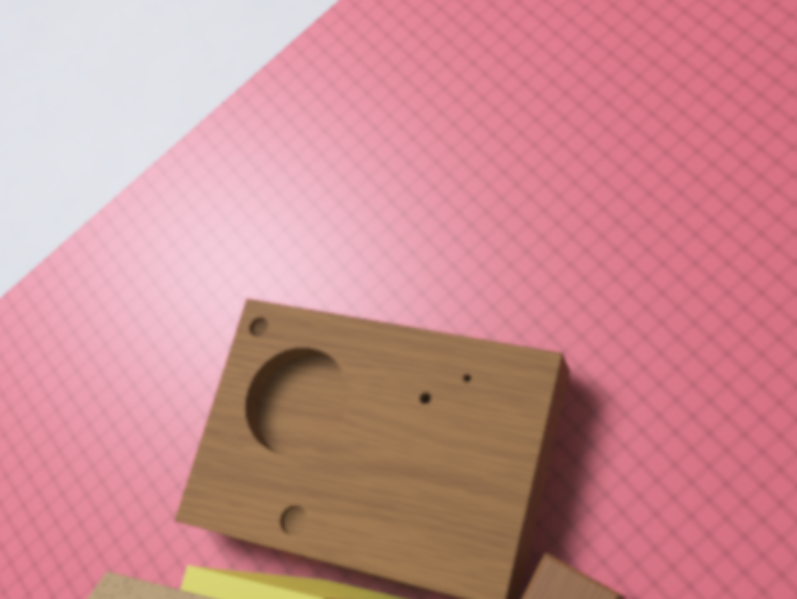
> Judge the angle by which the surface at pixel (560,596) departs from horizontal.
About 0°.
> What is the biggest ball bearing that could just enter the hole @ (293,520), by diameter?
About 1.3 centimetres.
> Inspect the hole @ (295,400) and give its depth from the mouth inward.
About 1.2 centimetres.
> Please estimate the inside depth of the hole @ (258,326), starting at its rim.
About 0.4 centimetres.
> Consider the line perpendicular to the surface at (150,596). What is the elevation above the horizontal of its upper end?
About 59°.
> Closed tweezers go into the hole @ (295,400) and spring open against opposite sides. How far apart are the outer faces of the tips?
About 5.0 centimetres.
